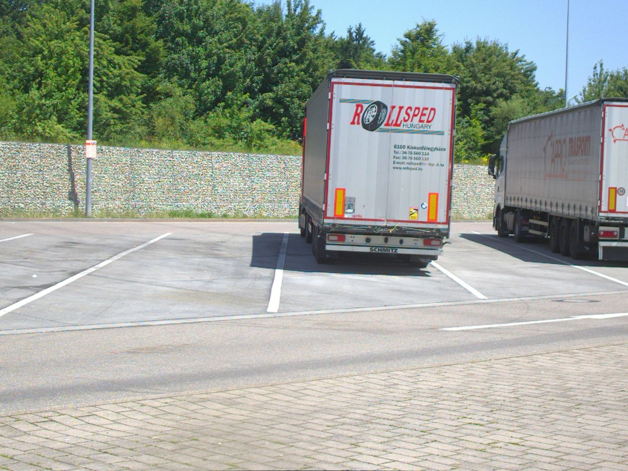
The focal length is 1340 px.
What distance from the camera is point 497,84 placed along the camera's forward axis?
70.3 metres

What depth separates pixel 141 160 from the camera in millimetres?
50354

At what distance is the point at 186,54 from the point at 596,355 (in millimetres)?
45263

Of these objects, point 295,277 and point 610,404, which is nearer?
point 610,404

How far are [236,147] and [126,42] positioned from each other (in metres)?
6.37

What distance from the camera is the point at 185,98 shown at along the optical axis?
5603cm

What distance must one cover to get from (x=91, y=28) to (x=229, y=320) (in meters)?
38.8

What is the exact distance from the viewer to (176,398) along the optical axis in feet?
32.5

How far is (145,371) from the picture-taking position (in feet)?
38.5

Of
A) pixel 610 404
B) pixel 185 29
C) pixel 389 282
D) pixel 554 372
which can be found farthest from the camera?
pixel 185 29

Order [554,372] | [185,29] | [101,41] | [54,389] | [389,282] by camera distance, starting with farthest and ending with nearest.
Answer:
1. [185,29]
2. [101,41]
3. [389,282]
4. [554,372]
5. [54,389]

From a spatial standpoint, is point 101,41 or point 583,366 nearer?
point 583,366

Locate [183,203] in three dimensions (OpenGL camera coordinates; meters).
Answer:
(-4.97, 1.22, -51.38)

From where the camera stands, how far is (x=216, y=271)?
85.0 feet

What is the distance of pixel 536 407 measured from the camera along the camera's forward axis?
9396mm

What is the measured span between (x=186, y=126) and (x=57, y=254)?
26.6 m

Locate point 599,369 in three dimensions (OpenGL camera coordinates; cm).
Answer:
(247, -115, -1163)

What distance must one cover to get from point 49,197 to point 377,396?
38.8 metres

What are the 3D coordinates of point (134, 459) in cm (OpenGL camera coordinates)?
(-98, -121, -729)

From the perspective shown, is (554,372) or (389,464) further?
(554,372)

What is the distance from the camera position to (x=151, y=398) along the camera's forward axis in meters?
10.3

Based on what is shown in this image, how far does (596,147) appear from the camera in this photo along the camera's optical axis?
110 ft

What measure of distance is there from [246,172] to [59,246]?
23.2 meters
